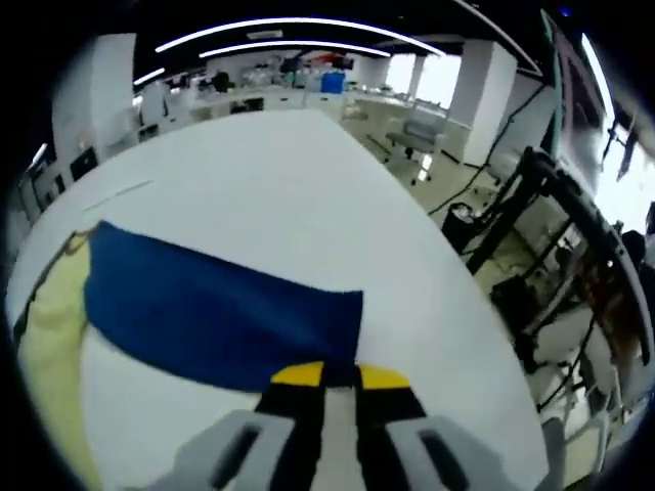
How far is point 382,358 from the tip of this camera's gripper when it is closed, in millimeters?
26

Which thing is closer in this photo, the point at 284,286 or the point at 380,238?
the point at 284,286

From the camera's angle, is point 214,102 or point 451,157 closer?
point 214,102

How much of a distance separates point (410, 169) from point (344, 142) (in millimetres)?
2234

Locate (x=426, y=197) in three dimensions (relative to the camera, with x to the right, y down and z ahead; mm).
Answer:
(858, -633, 1888)

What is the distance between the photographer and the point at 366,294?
0.572ft

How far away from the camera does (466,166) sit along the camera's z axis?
2875 mm

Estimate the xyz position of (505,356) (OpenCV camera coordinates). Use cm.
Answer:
(15.3, 8.5, 13.8)

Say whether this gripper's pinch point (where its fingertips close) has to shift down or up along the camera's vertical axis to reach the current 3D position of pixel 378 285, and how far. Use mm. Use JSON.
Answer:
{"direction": "up", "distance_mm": 36}

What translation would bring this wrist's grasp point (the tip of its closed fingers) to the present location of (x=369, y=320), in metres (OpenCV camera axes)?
(0.013, -0.012, 0.031)

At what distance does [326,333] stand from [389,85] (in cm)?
640.2

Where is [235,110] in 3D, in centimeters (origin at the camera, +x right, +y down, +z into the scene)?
(-209.4, -315.3, 325.2)

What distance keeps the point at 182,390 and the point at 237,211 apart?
19.9cm

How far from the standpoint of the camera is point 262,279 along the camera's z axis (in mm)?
160

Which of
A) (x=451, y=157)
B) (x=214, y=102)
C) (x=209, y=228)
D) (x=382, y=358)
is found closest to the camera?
(x=382, y=358)

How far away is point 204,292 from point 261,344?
0.064 meters

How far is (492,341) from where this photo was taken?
150 mm

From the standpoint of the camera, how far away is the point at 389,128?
202.0cm

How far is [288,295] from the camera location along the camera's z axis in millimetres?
153

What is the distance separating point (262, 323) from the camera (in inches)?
5.34

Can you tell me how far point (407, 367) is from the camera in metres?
0.135

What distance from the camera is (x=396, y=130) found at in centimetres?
204.2

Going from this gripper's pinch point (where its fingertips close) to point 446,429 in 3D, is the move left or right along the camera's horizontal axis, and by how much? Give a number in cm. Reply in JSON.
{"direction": "right", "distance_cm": 2.4}

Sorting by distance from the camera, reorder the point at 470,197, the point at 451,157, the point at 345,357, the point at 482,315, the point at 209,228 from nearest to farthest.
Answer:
the point at 345,357
the point at 482,315
the point at 209,228
the point at 470,197
the point at 451,157

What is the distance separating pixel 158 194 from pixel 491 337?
48.6cm

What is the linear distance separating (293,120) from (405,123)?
1.969 m
